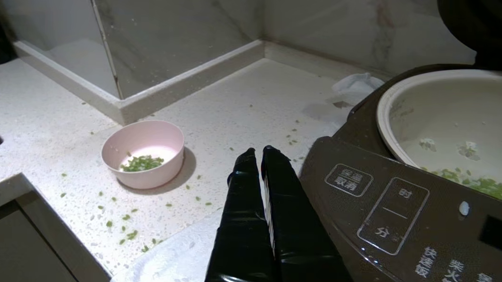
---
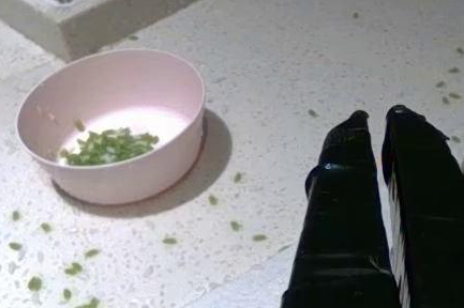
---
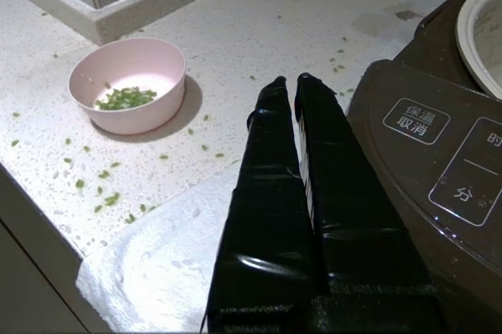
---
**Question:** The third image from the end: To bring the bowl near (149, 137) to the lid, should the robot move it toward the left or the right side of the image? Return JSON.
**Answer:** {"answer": "right"}

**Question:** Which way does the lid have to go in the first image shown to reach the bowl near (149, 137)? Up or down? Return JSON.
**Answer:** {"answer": "down"}

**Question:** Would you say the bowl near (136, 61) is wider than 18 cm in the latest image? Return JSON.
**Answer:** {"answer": false}

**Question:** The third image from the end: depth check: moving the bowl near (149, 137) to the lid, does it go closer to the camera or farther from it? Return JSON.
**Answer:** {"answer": "closer"}

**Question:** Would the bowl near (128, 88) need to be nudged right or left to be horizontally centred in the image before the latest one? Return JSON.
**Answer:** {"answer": "right"}

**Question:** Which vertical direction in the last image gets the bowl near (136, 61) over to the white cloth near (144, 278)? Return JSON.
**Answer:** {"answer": "down"}

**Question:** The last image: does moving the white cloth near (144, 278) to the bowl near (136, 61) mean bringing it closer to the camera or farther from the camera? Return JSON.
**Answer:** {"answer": "farther"}

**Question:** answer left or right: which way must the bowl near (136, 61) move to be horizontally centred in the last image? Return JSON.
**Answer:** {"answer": "right"}

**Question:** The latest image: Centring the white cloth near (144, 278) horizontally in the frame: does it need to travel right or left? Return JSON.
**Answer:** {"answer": "right"}

